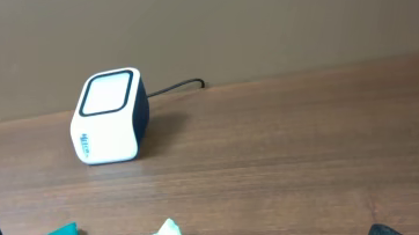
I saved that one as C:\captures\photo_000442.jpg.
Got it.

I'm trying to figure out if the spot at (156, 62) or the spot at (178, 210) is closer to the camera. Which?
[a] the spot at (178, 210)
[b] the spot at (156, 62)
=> a
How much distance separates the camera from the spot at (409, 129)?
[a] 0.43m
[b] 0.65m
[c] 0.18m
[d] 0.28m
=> a
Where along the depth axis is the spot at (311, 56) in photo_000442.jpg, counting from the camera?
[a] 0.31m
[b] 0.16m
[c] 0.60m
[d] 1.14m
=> c
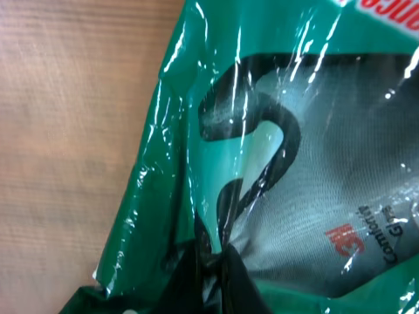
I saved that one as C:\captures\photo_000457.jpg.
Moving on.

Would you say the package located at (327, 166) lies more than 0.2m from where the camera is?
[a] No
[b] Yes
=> a
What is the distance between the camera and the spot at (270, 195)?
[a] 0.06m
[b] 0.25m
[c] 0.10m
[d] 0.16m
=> c
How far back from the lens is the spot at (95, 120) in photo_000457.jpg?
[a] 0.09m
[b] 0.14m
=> a
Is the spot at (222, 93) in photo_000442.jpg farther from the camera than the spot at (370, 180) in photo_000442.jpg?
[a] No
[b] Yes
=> b
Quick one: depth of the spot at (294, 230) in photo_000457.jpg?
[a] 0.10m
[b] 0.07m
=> a
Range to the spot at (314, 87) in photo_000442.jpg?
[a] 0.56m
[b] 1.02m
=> a
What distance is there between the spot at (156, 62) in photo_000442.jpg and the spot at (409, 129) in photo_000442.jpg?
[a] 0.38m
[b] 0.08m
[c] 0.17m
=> a
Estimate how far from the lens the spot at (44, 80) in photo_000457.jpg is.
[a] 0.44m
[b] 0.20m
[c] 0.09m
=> c
